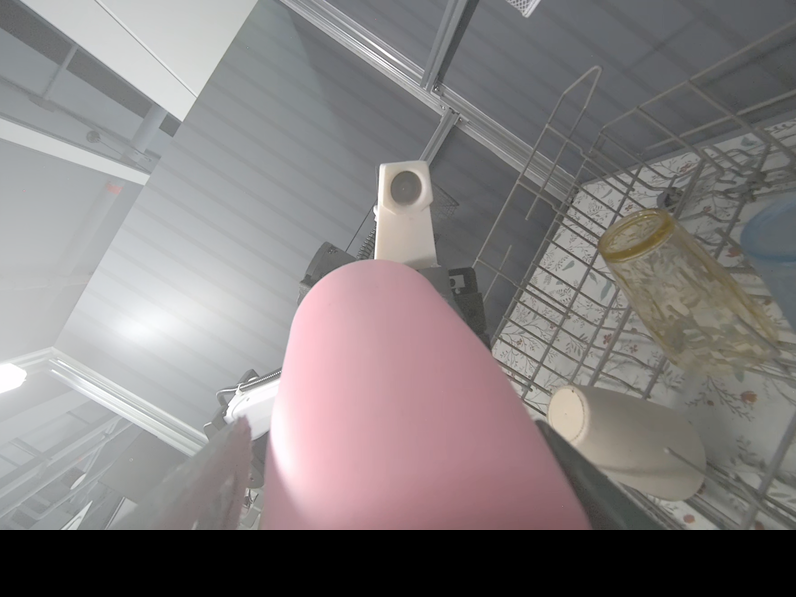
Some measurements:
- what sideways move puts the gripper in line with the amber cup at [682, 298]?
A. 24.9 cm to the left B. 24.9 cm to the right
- B.
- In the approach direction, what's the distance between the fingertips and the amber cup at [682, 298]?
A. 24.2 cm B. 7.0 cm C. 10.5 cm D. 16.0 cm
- D.
